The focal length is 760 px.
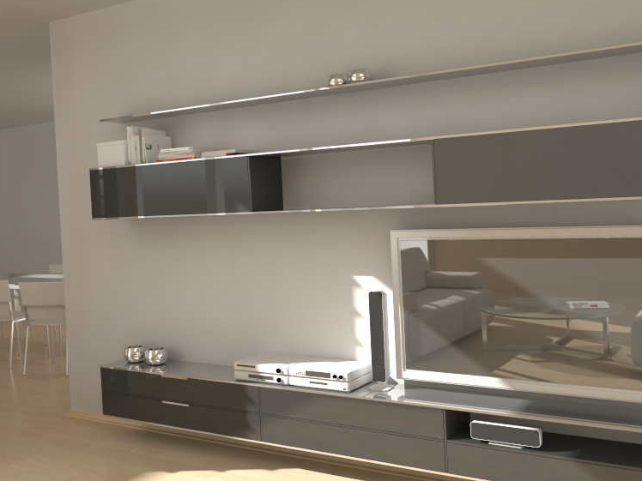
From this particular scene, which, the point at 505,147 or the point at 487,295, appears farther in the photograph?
the point at 487,295

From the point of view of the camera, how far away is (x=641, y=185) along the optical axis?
9.72 feet

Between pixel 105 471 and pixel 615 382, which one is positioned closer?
pixel 615 382

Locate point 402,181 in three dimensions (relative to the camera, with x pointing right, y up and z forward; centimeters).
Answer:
(40, 29, 380)

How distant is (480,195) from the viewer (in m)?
3.29

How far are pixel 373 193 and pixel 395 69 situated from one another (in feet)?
2.04

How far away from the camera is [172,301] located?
464 centimetres

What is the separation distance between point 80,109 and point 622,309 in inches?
138

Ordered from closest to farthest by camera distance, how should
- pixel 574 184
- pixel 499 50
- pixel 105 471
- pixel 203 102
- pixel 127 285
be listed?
pixel 574 184
pixel 499 50
pixel 105 471
pixel 203 102
pixel 127 285

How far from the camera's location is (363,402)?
3653 mm

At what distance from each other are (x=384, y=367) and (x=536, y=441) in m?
0.81

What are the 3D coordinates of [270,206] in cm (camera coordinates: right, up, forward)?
(-27, 18, 406)

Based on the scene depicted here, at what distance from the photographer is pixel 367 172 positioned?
389 centimetres

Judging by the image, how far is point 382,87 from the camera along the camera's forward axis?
381 centimetres

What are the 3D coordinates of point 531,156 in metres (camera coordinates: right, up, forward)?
(0.86, 0.35, 3.16)

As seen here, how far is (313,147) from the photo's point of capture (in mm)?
4043

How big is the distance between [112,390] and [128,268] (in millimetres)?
775

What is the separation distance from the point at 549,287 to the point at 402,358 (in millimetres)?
801

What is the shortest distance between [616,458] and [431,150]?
1.56m

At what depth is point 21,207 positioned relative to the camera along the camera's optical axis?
1117cm

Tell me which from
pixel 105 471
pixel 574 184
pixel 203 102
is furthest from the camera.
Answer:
pixel 203 102

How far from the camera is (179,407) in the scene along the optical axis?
427 centimetres
